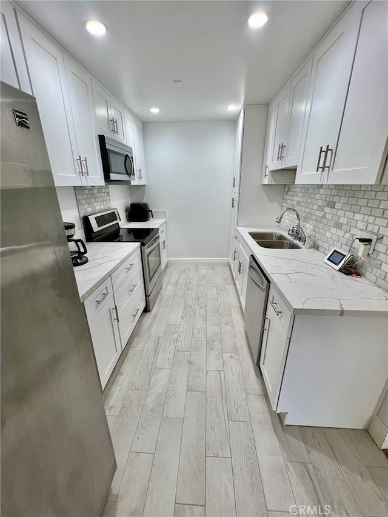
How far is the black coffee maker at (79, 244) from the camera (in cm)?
161.2
